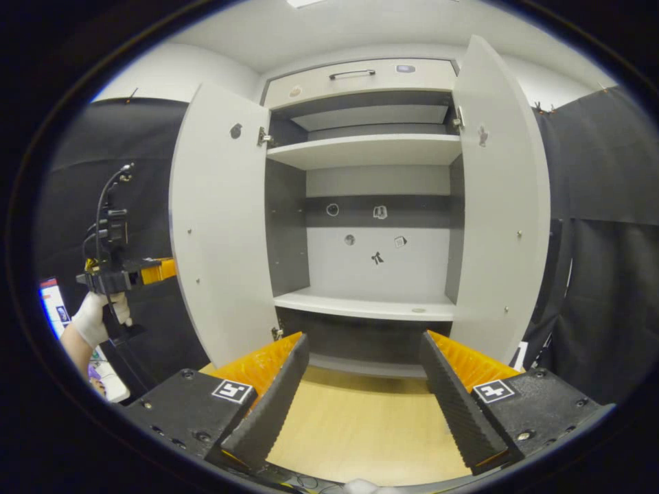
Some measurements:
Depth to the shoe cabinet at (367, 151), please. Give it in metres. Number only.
0.410
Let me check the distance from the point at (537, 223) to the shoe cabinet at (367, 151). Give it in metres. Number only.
0.372
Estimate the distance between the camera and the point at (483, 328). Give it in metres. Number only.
0.207
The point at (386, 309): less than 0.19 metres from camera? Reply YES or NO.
NO
